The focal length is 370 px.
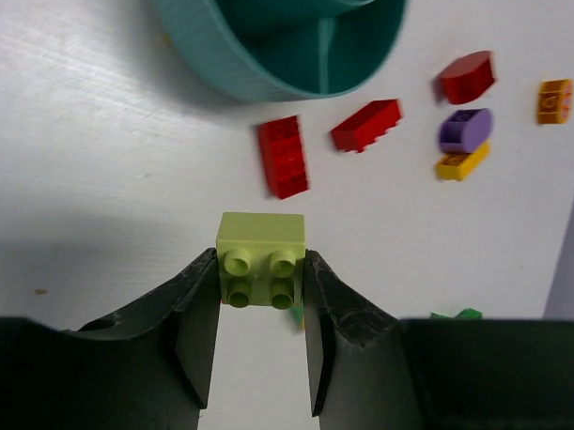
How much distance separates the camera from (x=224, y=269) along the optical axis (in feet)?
0.449

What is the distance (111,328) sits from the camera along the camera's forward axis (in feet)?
0.225

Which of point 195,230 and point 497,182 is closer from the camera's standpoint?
point 195,230

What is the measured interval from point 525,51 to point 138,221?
556 millimetres

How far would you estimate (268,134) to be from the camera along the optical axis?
0.286 metres

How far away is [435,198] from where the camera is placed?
1.505 ft

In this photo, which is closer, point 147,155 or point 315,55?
point 315,55

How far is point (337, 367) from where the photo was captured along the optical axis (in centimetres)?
6.3

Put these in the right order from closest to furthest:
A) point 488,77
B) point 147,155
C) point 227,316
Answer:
point 147,155 < point 227,316 < point 488,77

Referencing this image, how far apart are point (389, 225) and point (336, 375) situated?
0.370 m

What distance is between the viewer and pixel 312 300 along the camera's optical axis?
0.108 meters

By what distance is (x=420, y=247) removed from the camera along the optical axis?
18.08 inches

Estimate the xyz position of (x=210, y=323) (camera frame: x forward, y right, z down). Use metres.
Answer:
(0.119, -0.025, 0.035)

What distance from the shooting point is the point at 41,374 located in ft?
0.128

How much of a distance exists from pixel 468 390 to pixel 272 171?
0.897 ft

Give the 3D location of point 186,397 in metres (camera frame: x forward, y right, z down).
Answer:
(0.088, -0.024, 0.044)

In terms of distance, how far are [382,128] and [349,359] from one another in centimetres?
31.2

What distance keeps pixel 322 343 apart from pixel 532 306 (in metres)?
0.780

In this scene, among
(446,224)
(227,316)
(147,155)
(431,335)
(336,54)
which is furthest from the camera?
(446,224)

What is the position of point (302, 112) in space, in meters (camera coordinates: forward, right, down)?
(0.322, 0.013, -0.089)

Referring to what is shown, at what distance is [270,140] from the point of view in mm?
288

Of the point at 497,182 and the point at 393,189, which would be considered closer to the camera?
the point at 393,189

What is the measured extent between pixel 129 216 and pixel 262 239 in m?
0.160
